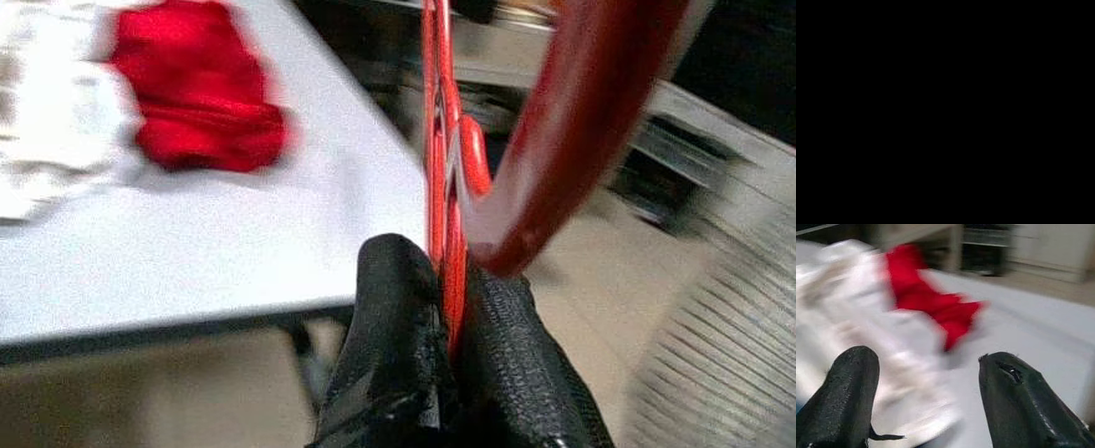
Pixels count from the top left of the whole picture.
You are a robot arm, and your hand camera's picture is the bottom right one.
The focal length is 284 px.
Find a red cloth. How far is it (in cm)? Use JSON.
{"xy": [926, 296], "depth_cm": 31.1}
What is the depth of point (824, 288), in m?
0.28
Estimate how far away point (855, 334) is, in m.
0.25
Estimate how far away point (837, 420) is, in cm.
6.3
